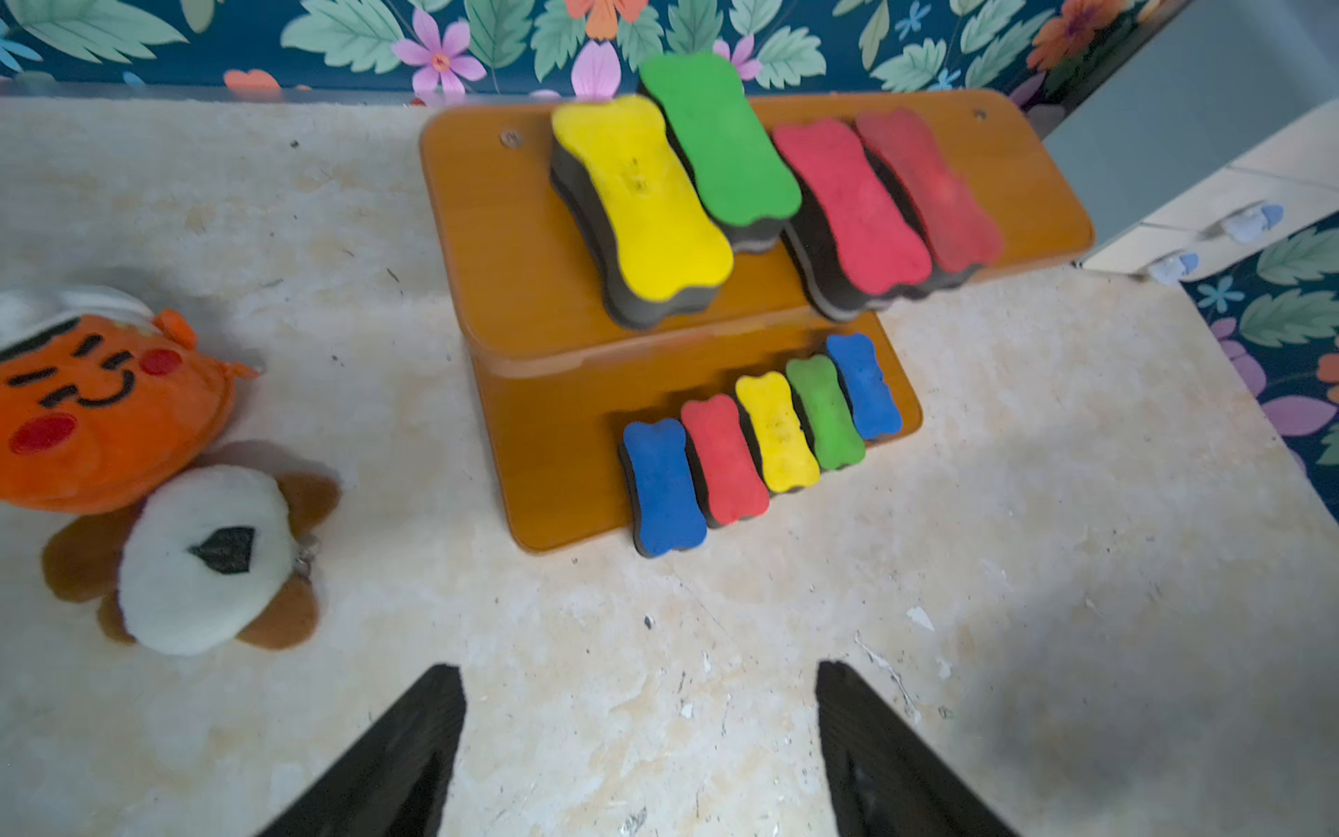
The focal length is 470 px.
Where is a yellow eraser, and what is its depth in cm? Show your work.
Position in the image: (764, 393)
Opposite edges: (760, 377), (796, 488)
Span in the image = sqrt((796 - 760)^2 + (488 - 377)^2) = 117 px
Physical span: about 6.8 cm
Depth = focal length * physical span / span in the image = 470 * 6.8 / 117 = 27.3 cm
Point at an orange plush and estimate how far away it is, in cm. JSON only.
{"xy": [114, 399], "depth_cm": 19.1}
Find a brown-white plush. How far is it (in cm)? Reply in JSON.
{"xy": [188, 562], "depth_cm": 19.4}
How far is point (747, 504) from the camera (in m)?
0.26
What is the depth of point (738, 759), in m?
0.25
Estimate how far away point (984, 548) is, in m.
0.33
